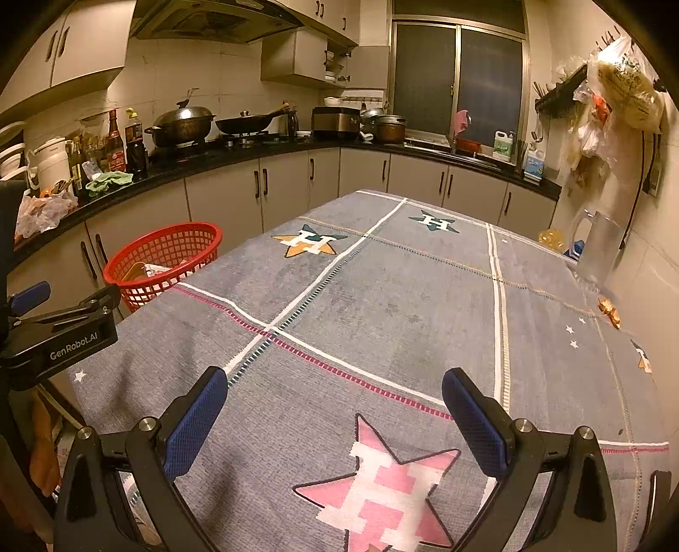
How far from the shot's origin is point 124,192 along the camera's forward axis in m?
0.555

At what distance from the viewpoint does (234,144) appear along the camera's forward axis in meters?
1.014

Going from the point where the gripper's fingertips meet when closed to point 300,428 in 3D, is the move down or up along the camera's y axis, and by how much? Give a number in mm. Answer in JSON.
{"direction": "down", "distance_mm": 52}

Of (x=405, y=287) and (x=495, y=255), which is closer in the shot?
(x=405, y=287)

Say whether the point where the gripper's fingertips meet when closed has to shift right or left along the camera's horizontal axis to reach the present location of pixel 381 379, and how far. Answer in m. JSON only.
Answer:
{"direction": "right", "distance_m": 0.034}

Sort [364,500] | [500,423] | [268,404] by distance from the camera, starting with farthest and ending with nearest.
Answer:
1. [268,404]
2. [364,500]
3. [500,423]

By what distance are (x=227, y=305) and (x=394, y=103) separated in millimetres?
2234

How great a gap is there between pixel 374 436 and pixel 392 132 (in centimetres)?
199.3

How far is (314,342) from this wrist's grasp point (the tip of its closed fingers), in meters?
0.090

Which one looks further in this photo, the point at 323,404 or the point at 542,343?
the point at 542,343

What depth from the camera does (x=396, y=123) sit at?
5.147ft

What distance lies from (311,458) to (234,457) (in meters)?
0.049

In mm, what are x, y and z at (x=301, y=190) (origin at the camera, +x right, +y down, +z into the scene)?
(-187, -585, 1384)

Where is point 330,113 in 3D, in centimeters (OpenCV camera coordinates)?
(-2.8, -119.4, 142.6)

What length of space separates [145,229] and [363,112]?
1.774 meters

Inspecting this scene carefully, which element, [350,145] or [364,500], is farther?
[350,145]

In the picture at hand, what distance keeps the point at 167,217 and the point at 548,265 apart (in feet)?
3.558

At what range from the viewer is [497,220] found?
1288 mm

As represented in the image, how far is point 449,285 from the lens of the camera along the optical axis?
0.301m

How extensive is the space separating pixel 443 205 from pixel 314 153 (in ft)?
2.715

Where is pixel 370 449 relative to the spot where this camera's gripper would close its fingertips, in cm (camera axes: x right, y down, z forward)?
(2.1, 6.2, 1.4)

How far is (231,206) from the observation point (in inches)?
39.04

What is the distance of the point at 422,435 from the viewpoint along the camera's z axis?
0.150 meters

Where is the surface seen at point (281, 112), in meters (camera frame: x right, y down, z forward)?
(-0.253, -0.865, 1.006)

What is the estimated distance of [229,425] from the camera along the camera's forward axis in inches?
5.83

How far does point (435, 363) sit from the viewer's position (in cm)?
20.4

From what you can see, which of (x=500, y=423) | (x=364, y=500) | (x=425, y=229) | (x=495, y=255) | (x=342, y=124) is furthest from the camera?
(x=342, y=124)
